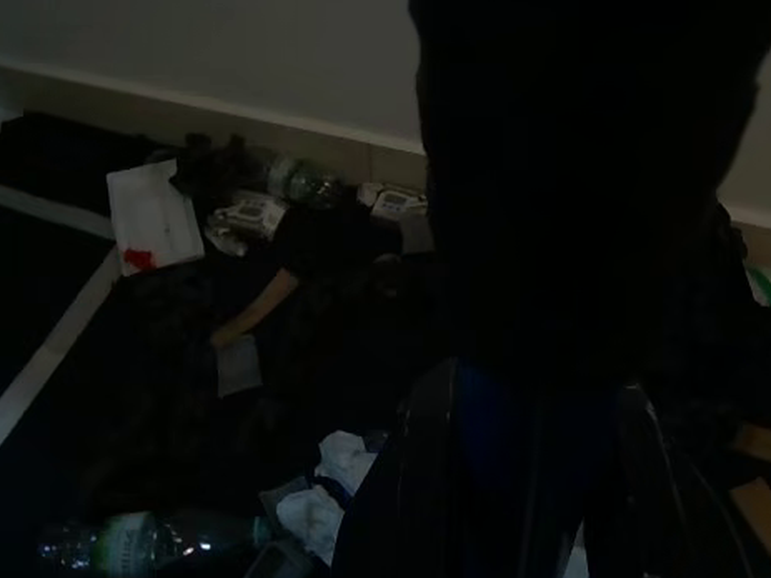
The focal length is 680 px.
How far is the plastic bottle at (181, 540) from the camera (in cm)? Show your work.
True size ≈ 20.1 cm
Edge pixels: (41, 561), (270, 528)
Size in pixels = √((270 − 41)² + (561 − 528)²) = 231 px
Distance from the camera = focal length × true size ÷ size in pixels = 680 × 20.1 ÷ 231 = 59.2 cm
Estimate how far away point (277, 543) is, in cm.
62.8
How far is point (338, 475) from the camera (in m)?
0.679
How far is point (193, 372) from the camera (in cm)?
74.2
